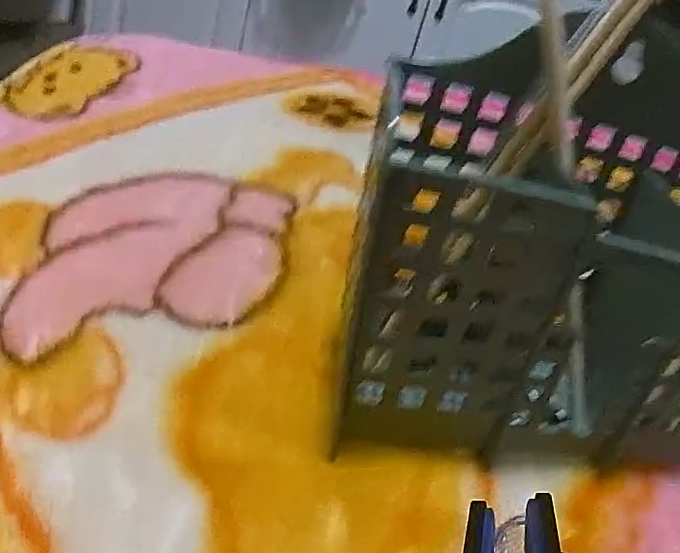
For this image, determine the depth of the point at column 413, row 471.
Roughly 20.1 cm
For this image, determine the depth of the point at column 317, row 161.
Roughly 40.2 cm
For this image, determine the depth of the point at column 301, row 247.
Roughly 31.1 cm
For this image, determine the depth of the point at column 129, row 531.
Roughly 16.8 cm
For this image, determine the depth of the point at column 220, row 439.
Roughly 20.3 cm
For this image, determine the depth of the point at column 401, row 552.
Roughly 17.4 cm
